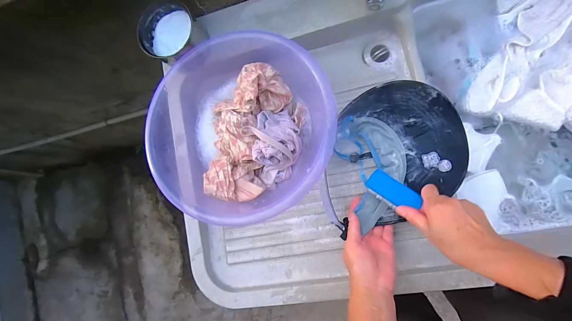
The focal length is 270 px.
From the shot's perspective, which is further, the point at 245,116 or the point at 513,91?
the point at 513,91

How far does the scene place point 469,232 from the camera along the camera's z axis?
322mm

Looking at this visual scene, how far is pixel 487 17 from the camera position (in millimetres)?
557

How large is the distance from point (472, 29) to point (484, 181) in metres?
0.314

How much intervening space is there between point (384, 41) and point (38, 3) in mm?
597

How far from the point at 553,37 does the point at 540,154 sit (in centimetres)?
22.7

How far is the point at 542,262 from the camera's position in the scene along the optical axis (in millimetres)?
276

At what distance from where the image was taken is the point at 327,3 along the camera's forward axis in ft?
1.589

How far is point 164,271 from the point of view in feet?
4.355

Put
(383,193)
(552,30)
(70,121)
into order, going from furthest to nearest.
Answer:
(70,121), (552,30), (383,193)

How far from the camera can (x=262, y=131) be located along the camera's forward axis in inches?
17.78

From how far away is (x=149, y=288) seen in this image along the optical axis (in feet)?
4.358

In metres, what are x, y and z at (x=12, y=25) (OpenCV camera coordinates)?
(-0.499, -0.246, 0.491)

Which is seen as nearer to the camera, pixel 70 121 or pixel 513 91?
pixel 513 91

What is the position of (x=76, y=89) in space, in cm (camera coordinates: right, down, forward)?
(-59.1, -20.2, 76.0)

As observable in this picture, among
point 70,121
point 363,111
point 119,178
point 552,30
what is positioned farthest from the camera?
point 119,178

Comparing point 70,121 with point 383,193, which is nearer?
point 383,193

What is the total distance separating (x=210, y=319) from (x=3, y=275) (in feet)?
3.215

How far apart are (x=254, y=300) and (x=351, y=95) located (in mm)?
417

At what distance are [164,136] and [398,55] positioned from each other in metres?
0.459

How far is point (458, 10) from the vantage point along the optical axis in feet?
1.862

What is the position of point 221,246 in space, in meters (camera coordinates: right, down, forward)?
(-0.125, 0.168, 0.527)

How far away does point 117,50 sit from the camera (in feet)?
2.000
